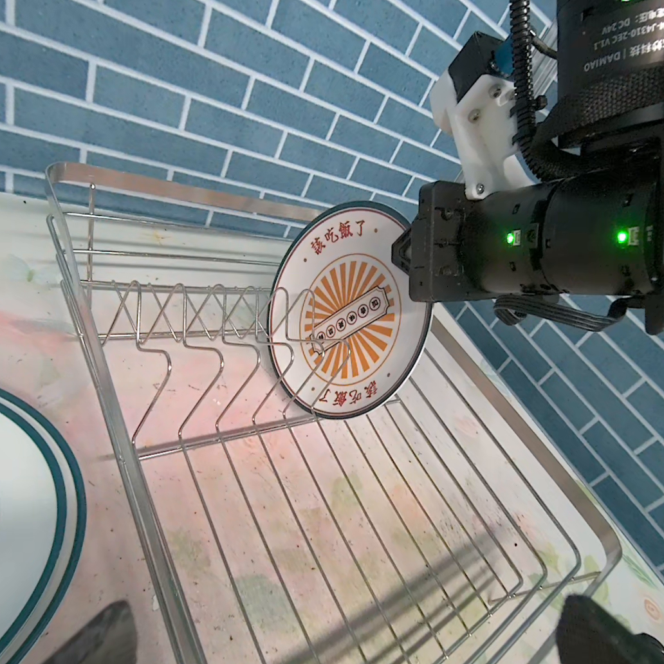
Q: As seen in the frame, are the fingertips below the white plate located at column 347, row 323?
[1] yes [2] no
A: [1]
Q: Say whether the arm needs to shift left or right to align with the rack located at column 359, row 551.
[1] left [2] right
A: [2]
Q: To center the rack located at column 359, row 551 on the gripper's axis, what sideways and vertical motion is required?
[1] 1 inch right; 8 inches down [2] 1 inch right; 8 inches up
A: [1]
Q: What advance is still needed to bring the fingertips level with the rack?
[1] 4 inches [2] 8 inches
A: [2]
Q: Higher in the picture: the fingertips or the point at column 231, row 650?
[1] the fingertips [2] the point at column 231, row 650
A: [1]
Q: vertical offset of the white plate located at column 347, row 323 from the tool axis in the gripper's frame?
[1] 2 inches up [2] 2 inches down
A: [2]
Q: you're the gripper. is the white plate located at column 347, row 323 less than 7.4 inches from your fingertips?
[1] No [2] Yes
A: [1]
